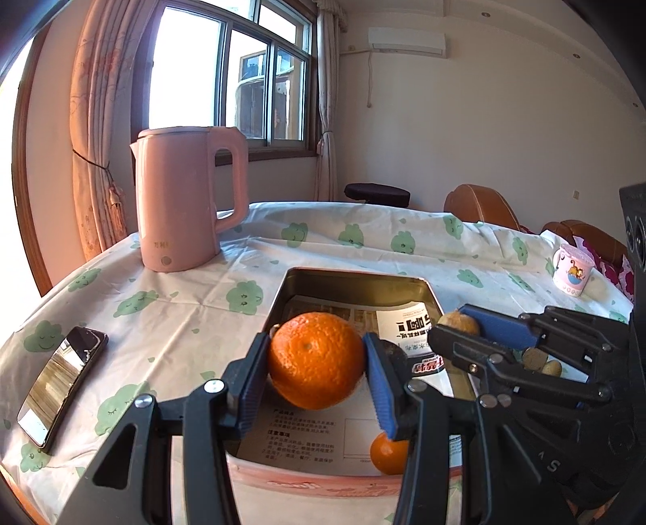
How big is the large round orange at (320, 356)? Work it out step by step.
True size ~ 4.3 cm
Endpoints: (273, 384), (358, 335)
Size in pixels = sqrt((358 - 273)**2 + (384 - 335)**2) = 98 px
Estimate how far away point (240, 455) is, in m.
0.123
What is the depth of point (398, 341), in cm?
22.3
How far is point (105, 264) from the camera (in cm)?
28.2
